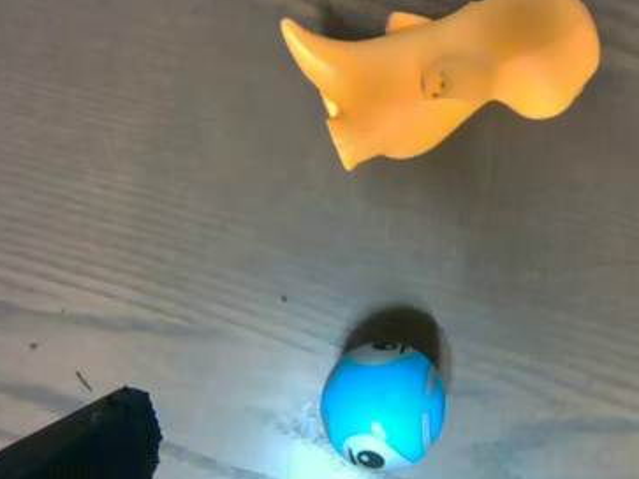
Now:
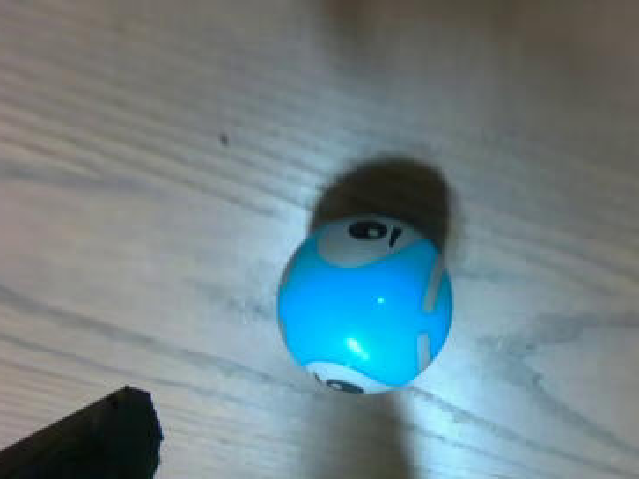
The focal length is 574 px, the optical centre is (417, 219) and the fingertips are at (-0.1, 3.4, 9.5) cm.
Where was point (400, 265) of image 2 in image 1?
[408, 365]
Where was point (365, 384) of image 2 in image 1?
[385, 453]
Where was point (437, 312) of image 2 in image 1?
[433, 400]
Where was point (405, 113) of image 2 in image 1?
[406, 276]
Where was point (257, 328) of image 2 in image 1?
[296, 445]
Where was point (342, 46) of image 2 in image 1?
[366, 235]
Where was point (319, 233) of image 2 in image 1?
[350, 353]
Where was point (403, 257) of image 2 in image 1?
[409, 360]
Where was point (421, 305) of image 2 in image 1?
[423, 392]
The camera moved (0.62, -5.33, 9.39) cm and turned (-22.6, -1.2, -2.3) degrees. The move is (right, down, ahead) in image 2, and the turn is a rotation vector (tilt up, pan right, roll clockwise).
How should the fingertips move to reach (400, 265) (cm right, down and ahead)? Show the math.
Same point in image 1: (408, 365)
Lens distortion: small
Corrected for the turn = (408, 365) rotated by (22.6, 1.2, 2.3) degrees = (419, 135)
Shift in y = 135 − 265 = -130 px
Pixels from centre = 135 − 219 = -84 px
Depth = (focal length × move down − pixels from centre × move ahead) / shift = (574 × (-5.33) − (-84) × 9.39) / (-130) = (-3059.42 − (-788.76)) / (-130) = -2270.66 / (-130) = 17.5 cm
Right of the camera = (x − centre x) × depth / focal length = (400 − 417) × 17.5 / 574 = -0.5 cm
Down from the camera = (y − centre y) × depth / focal length = (265 − 219) × 17.5 / 574 = 1.4 cm
From the fingertips = (right, down, depth) − fingertips = (-0.5, 1.4, 17.5) − (-0.1, 3.4, 9.5) = (-0.4, -2.0, 8.0) cm
Would closing now pinch that exact spot? no
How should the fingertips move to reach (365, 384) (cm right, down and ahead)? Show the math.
Same point in image 1: (385, 453)
Lens distortion: small
Corrected for the turn = (385, 453) rotated by (22.6, 1.2, 2.3) degrees = (395, 214)
Shift in y = 214 − 384 = -170 px
Pixels from centre = 214 − 219 = -5 px
Depth = (focal length × move down − pixels from centre × move ahead) / shift = (574 × (-5.33) − (-5) × 9.39) / (-170) = (-3059.42 − (-46.95)) / (-170) = -3012.47 / (-170) = 17.7 cm
Right of the camera = (x − centre x) × depth / focal length = (365 − 417) × 17.7 / 574 = -1.6 cm
Down from the camera = (y − centre y) × depth / focal length = (384 − 219) × 17.7 / 574 = 5.1 cm
From the fingertips = (right, down, depth) − fingertips = (-1.6, 5.1, 17.7) − (-0.1, 3.4, 9.5) = (-1.5, 1.7, 8.2) cm
Would closing now pinch that exact spot? no
